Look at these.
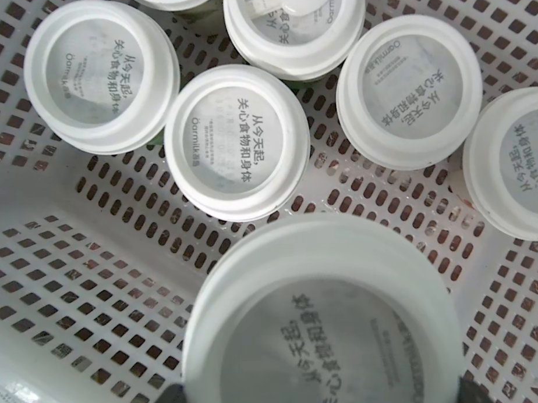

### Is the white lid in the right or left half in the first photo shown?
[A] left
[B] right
A

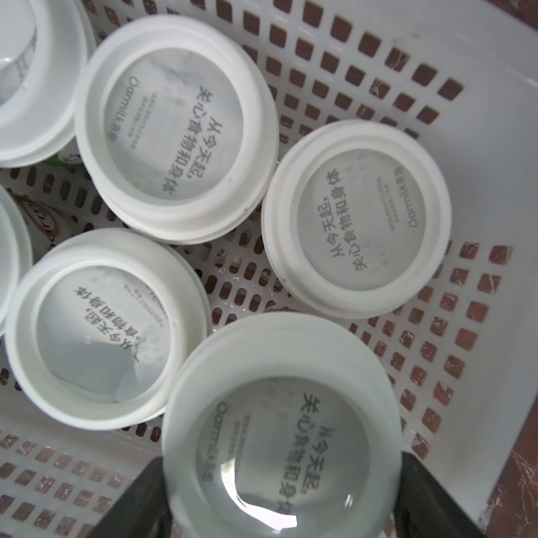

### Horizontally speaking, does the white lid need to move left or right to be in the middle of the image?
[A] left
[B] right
B

